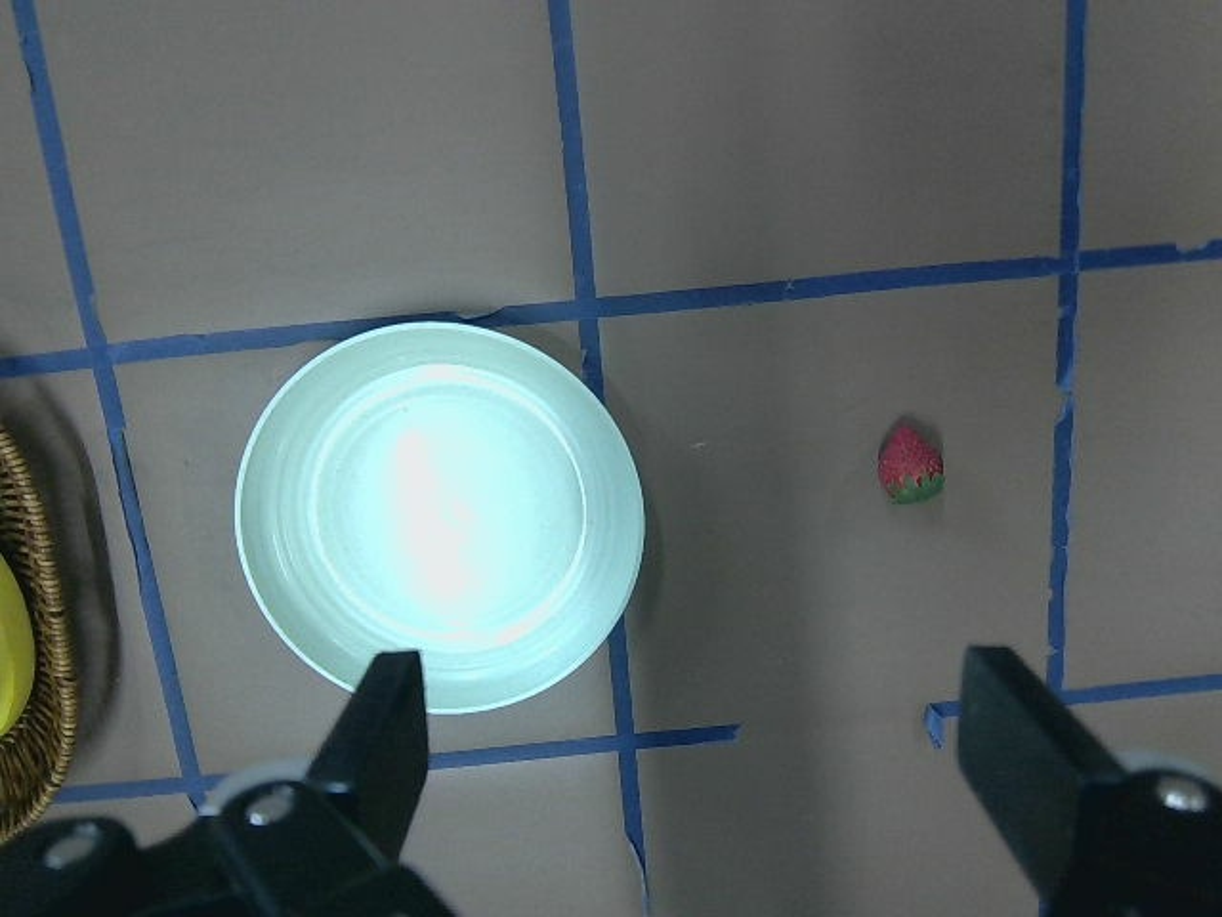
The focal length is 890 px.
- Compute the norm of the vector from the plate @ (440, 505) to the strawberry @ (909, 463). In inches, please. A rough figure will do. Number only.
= 9
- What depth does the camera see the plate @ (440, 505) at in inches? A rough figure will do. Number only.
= 18
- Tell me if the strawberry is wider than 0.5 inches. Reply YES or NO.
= YES
